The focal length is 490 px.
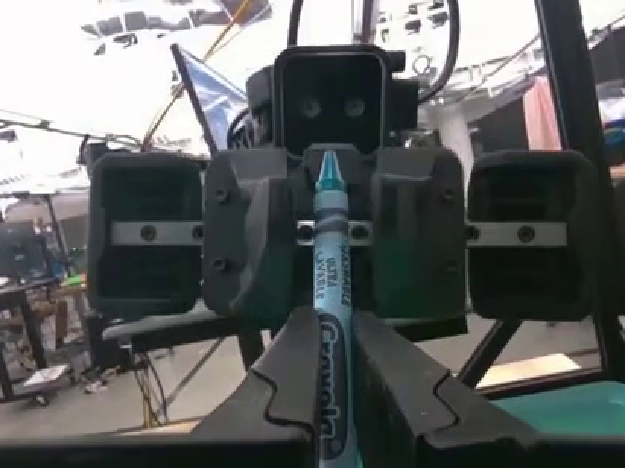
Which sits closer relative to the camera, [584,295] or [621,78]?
[584,295]

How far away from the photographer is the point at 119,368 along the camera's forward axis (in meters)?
4.061

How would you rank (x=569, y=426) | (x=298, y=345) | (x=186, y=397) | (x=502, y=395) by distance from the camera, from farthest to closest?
1. (x=186, y=397)
2. (x=502, y=395)
3. (x=569, y=426)
4. (x=298, y=345)

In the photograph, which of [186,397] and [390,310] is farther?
[186,397]

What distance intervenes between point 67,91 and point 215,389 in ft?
8.220

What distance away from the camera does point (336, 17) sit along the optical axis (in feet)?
12.212

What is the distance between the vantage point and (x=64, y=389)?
3.955 m

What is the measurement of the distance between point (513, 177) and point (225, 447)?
18.5 centimetres

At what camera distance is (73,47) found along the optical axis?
357.9 centimetres

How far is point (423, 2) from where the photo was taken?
4.601 meters

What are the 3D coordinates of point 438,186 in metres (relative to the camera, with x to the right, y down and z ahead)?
(0.043, -0.016, 0.170)

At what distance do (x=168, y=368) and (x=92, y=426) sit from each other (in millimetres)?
777

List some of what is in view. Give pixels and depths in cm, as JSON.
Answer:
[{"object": "teal crayon", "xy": [327, 307], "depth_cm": 10.5}]

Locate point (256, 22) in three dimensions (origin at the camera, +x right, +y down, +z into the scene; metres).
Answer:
(-0.425, -1.582, 3.696)

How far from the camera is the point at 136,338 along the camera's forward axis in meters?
1.023

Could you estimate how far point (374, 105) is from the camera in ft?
0.688

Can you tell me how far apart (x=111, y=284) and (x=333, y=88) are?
0.121 meters

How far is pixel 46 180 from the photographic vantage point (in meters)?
4.525
